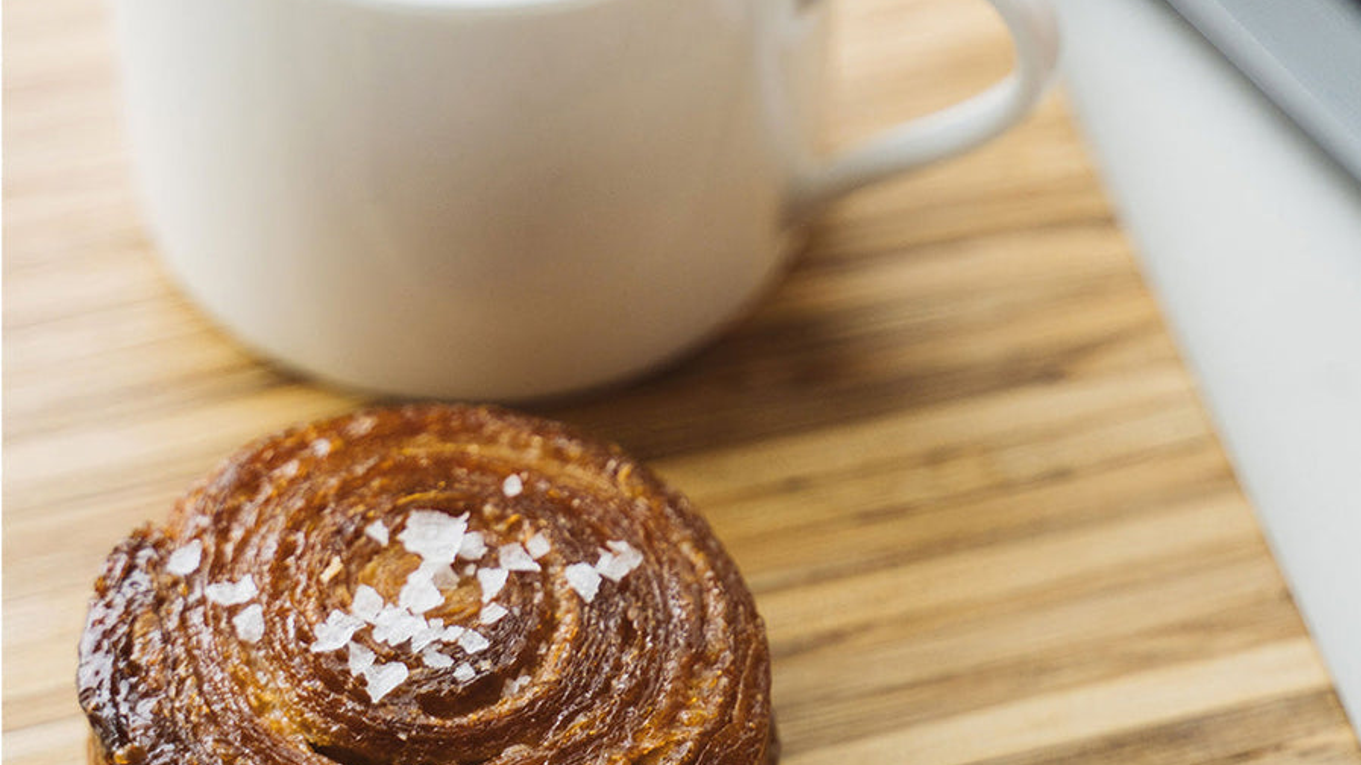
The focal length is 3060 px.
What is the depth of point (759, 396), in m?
0.381
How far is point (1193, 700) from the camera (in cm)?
35.7
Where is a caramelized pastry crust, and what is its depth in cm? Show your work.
Position in the image: (430, 732)
Endpoints: (93, 752), (770, 714)
Apparent size = sqrt((770 - 93)^2 + (752 - 714)^2) = 678 px
True size: about 7.1 cm
Depth = focal length * true size / apparent size = 3060 * 7.1 / 678 = 32.0 cm
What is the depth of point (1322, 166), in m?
0.424
